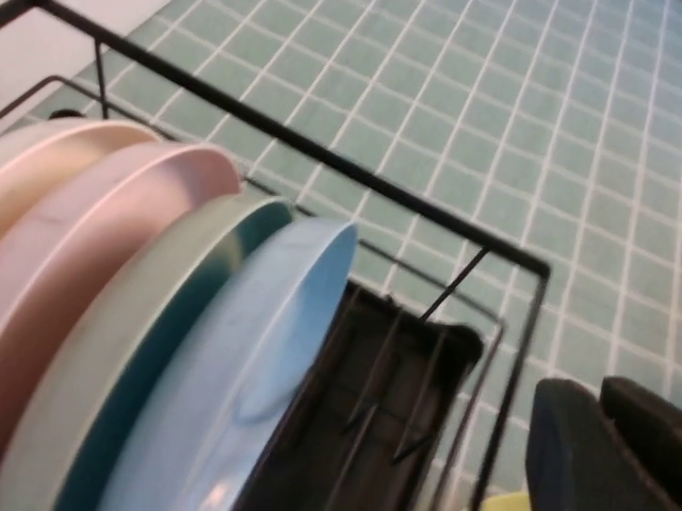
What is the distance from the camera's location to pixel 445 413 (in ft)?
1.252

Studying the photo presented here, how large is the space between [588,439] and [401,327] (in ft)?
1.061

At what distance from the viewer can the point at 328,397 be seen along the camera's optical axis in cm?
37.3

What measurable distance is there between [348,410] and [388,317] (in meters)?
0.071

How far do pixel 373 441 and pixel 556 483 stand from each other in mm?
277

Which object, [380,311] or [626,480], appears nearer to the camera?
[626,480]

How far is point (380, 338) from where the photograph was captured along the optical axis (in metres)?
0.406

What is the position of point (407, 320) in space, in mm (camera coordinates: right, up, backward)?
(41, -38, -413)

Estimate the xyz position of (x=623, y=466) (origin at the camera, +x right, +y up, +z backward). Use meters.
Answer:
(0.036, -0.026, -0.084)

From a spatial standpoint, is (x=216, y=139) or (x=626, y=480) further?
(x=216, y=139)

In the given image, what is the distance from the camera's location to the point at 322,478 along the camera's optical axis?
344 mm

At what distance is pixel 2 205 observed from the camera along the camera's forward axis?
0.590 ft

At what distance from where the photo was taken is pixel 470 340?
404mm

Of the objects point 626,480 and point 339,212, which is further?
point 339,212

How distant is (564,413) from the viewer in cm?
9.9

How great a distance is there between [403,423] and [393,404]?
0.013 metres

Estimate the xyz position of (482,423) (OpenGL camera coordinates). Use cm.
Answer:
(8.5, -9.9, -39.9)

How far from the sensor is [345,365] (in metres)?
0.389

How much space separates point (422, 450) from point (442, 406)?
3.2 centimetres

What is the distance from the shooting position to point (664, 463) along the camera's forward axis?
0.092m

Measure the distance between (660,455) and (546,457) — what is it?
0.018 meters
